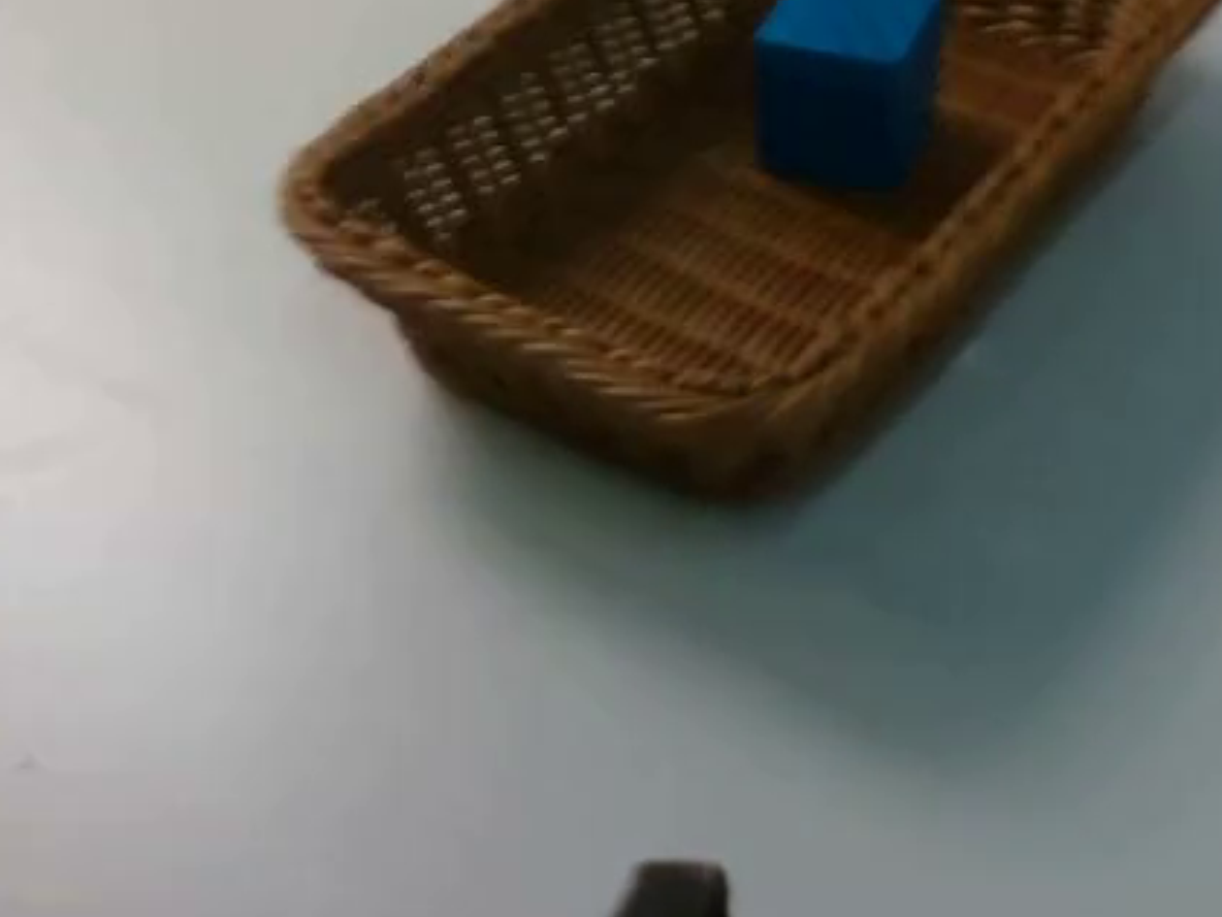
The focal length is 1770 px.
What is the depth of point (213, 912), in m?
0.44
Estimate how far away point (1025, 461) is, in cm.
52.9
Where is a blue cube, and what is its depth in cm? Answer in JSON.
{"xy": [848, 50], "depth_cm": 56.8}
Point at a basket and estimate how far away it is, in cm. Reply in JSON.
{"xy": [577, 240], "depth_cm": 59.6}
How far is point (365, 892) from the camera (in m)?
0.44
